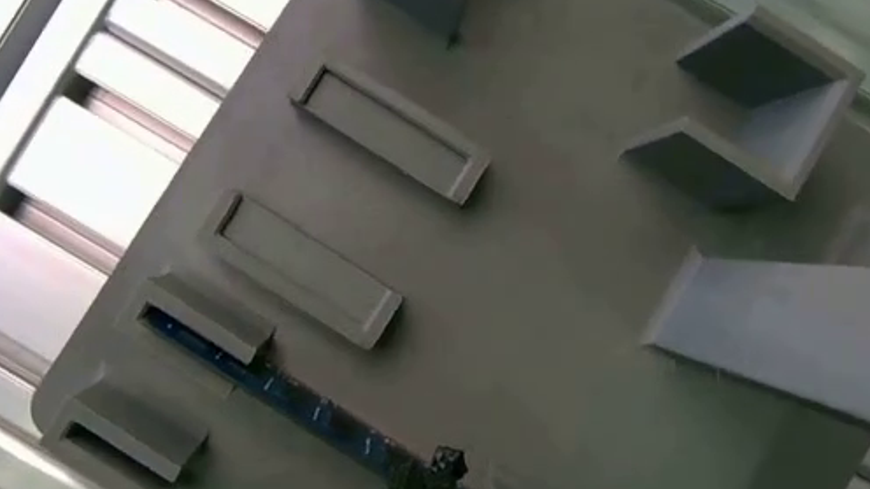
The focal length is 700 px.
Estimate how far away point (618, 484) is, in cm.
20.3
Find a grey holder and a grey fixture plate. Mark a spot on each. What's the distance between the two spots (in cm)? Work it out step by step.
Grey holder: at (793, 86), depth: about 18.3 cm
Grey fixture plate: at (513, 361), depth: about 20.3 cm
Offset across the image: about 10.5 cm
Depth offset = 20.3 - 18.3 = 2.0 cm
Straight-line distance = sqrt(offset across the image^2 + depth offset^2) = sqrt(10.5^2 + 2.0^2) = 10.7 cm
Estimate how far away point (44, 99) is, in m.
0.21
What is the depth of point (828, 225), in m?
0.21
